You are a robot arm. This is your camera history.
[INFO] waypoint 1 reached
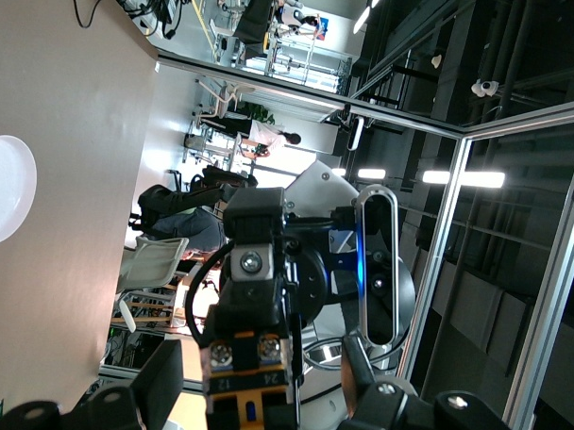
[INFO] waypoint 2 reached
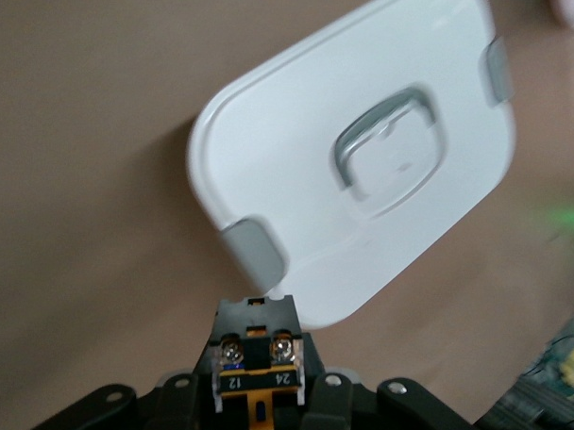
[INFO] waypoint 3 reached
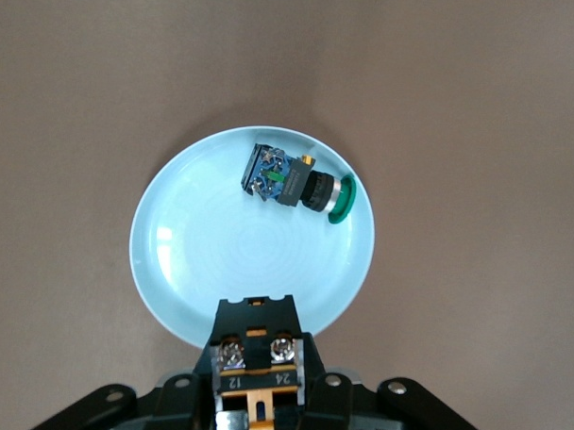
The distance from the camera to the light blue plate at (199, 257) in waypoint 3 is 28 cm.
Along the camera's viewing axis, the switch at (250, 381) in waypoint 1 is 14 cm out.
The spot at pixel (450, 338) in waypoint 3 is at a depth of 37 cm.
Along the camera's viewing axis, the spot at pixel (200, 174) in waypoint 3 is 26 cm out.
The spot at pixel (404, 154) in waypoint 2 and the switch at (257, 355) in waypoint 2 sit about 29 cm from each other.
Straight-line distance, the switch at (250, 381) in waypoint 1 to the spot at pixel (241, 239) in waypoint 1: 6 cm.
